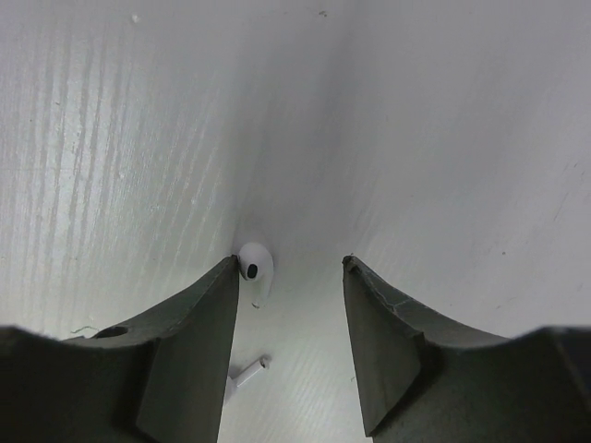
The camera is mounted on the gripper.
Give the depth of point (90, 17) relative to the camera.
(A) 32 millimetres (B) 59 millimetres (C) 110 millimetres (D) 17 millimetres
(C)
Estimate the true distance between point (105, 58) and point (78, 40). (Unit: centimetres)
0.9 centimetres
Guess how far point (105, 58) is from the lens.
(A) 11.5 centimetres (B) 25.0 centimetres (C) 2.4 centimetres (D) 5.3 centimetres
(A)
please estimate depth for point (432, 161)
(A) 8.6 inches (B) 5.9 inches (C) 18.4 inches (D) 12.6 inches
(B)
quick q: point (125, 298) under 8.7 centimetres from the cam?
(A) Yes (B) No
(B)
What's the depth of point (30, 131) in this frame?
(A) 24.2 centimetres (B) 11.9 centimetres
(B)
